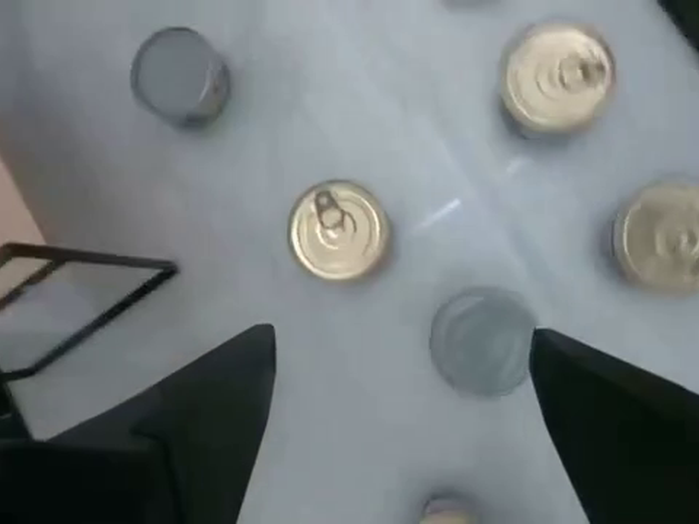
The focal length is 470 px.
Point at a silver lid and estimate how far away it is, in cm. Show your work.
Location: (676, 226)
Opposite edges: (677, 184), (677, 293)
Size in pixels = 293 − 184 = 109 px
Actual size ≈ 8.2 cm
Distance = focal length × actual size ÷ size in pixels = 470 × 8.2 ÷ 109 = 35.4 cm
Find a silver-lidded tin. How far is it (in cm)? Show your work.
Location: (181, 82)
Opposite edges: (140, 49), (223, 104)
Size in pixels = √((223 − 140)² + (104 − 49)²) = 100 px
Actual size ≈ 9.4 cm
Distance = focal length × actual size ÷ size in pixels = 470 × 9.4 ÷ 100 = 44.2 cm
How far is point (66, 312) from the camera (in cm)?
48.3
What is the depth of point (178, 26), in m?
0.44
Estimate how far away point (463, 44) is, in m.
0.42
